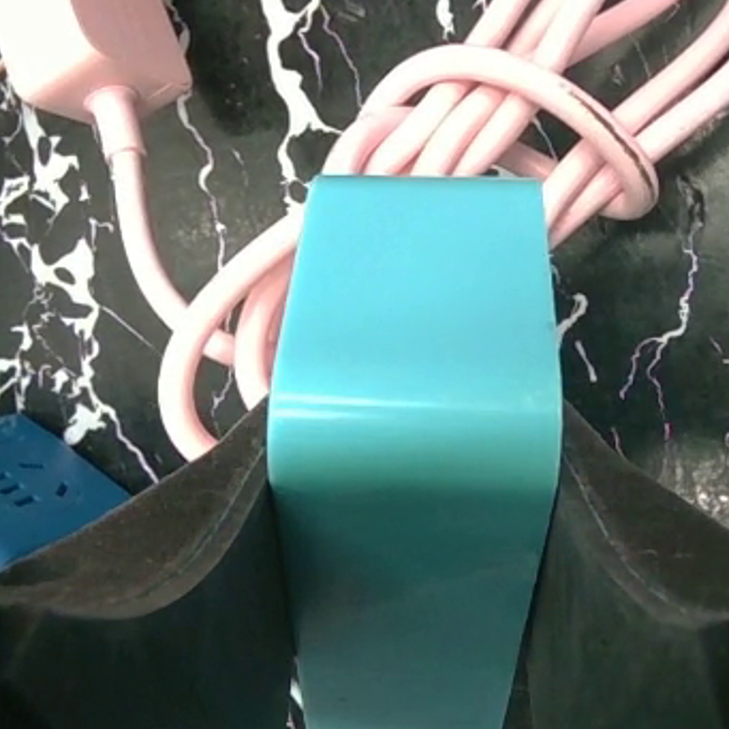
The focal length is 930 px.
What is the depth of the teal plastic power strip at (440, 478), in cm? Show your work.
Actual span ≈ 3.1 cm
Edge pixels: (270, 478), (556, 478)
Apparent span = 556 - 270 = 286 px
Distance from the camera = focal length × actual span / apparent span = 930 × 3.1 / 286 = 10.1 cm
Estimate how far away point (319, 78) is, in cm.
26.9
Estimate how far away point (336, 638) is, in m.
0.123
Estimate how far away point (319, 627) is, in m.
0.121
